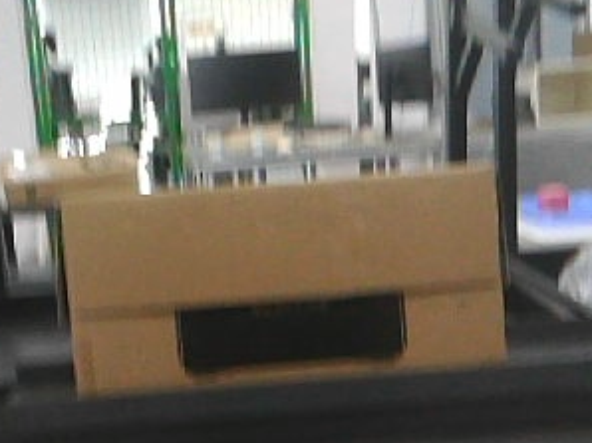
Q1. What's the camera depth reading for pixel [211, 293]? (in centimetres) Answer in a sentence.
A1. From where the picture was taken, pixel [211, 293] is about 100.2 cm away.

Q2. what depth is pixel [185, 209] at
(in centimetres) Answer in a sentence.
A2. Pixel [185, 209] is at a depth of 99.2 cm.

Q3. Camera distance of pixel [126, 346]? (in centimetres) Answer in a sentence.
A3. Looking through the camera, pixel [126, 346] is about 99.7 cm away.

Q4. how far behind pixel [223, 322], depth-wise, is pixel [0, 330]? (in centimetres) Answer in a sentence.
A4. Pixel [0, 330] is more remote from the camera than pixel [223, 322] by 71.3 cm.

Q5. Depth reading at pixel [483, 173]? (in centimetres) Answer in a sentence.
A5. From the viewpoint of this photo, pixel [483, 173] is 102.9 cm away.

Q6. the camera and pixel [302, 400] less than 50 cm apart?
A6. no

